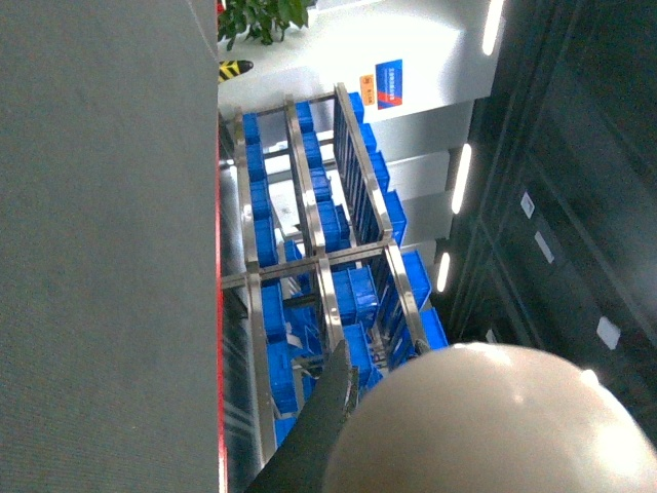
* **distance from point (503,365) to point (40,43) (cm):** 45.8
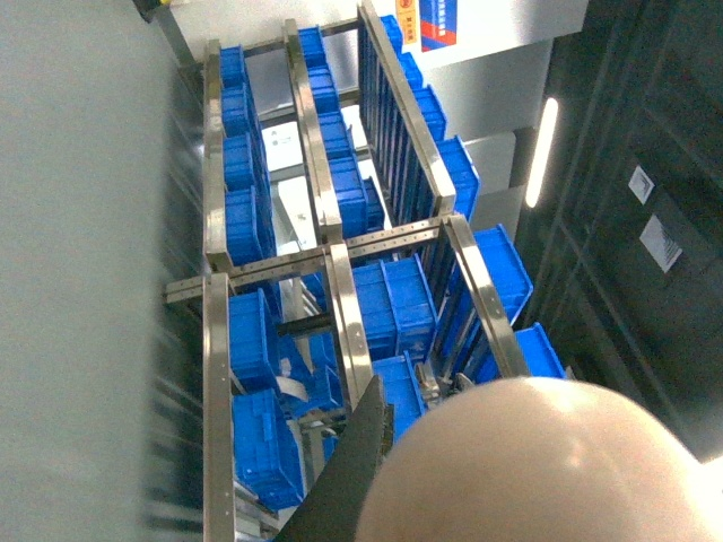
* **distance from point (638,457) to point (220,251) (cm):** 215.2
